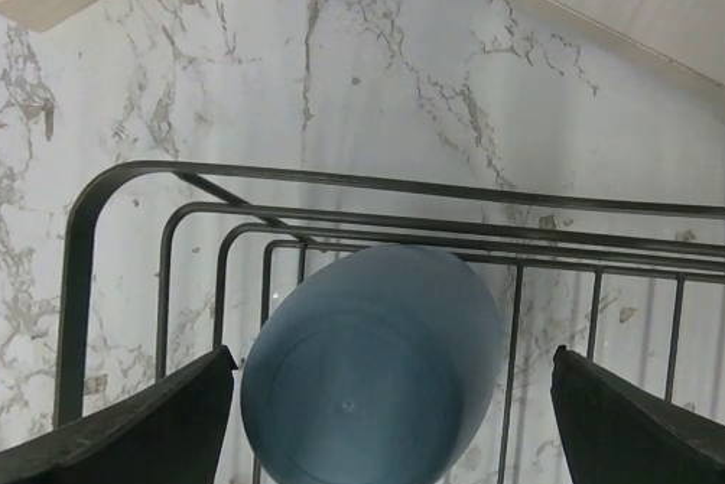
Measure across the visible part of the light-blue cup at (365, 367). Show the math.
True size ≈ 5.6 cm
Edges: (291, 293), (457, 458)
Size in the image = √((457 - 291)² + (458 - 293)²) = 234 px
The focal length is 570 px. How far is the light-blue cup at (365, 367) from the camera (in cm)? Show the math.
Distance from the camera = focal length · true size / size in the image = 570 · 5.6 / 234 = 13.6 cm
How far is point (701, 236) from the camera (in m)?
0.234
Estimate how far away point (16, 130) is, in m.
0.284
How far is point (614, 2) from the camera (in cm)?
17.5
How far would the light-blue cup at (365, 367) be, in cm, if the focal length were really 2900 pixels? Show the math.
Distance from the camera = focal length · true size / size in the image = 2900 · 5.6 / 234 = 69.4 cm
